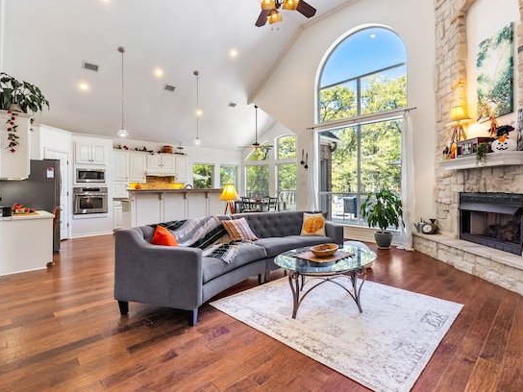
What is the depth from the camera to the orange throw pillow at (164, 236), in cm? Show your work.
Edges: (151, 242), (177, 242)
Real span across the line of sight: about 26.0 cm
Span in the image = 177 - 151 = 26 px
Focal length: about 280 px
Distance from the camera = focal length * real span / span in the image = 280 * 26.0 / 26 = 280.0 cm
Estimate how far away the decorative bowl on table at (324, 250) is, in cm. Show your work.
Edges: (310, 251), (338, 247)
Real span across the line of sight: about 27.0 cm
Span in the image = sqrt((338 - 310)^2 + (251 - 247)^2) = 28 px
Distance from the camera = focal length * real span / span in the image = 280 * 27.0 / 28 = 270.0 cm
